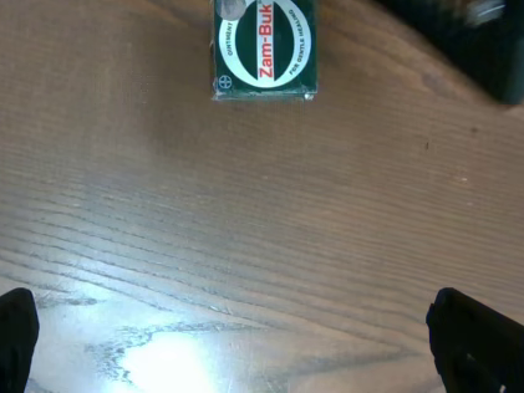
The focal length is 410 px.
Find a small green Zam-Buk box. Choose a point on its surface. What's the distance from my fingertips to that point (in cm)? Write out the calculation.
Where the fingertips would meet: pixel (227, 313), depth ≈ 9.5 cm
Small green Zam-Buk box: pixel (265, 19), depth ≈ 23.9 cm
Ahead = object depth - fingertip depth = 23.9 - 9.5 = 14.4 cm
Right of the fingertips ≈ 2.1 cm
Down from the fingertips ≈ -12.3 cm
Total distance = √(ahead² + right² + down²) = √(14.4² + 2.1² + (-12.3)²) = 19.1 cm
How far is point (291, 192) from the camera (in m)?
0.271
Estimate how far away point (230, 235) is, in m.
0.267
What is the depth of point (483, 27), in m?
0.106
